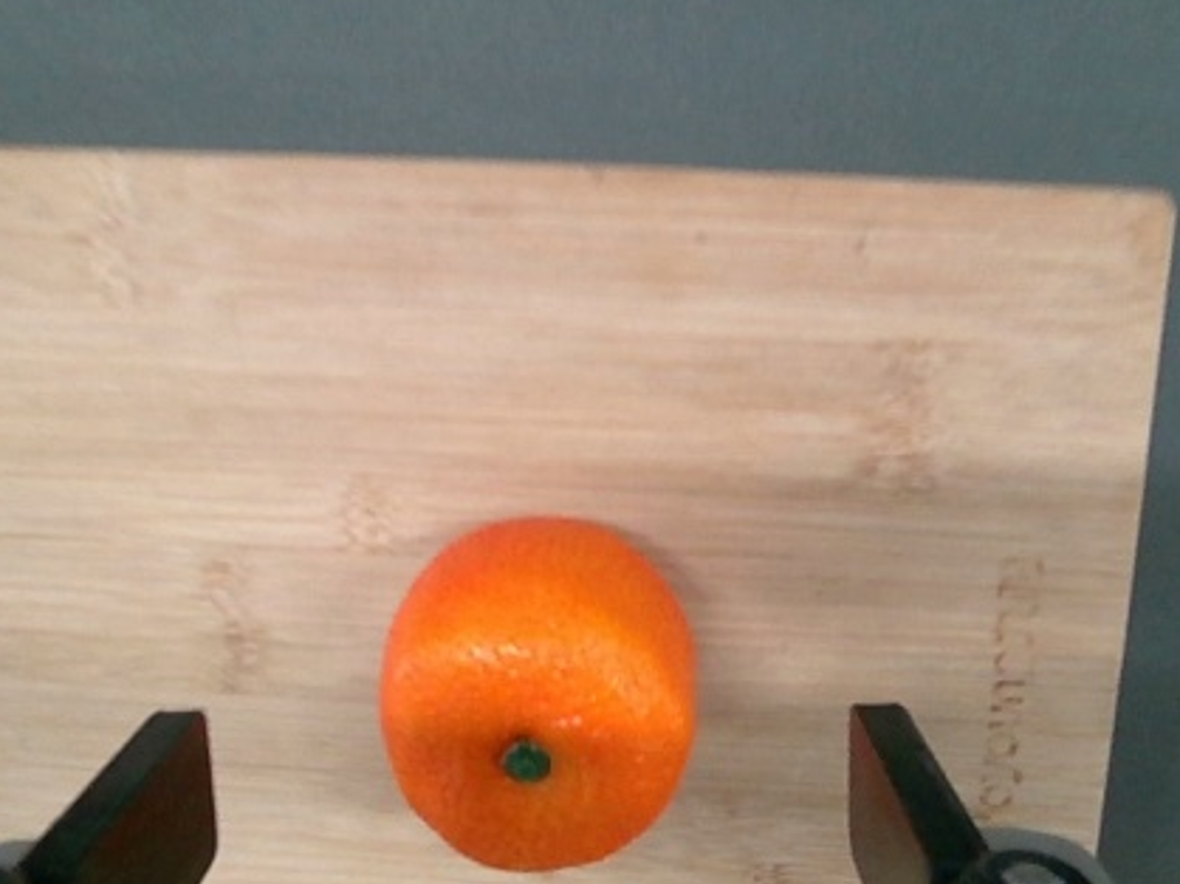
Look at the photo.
The orange @ [543, 650] is roughly 0.06 m across.
Comparing how far the cutting board @ [128, 430] and the orange @ [543, 650] are from the camera, the farther is the cutting board.
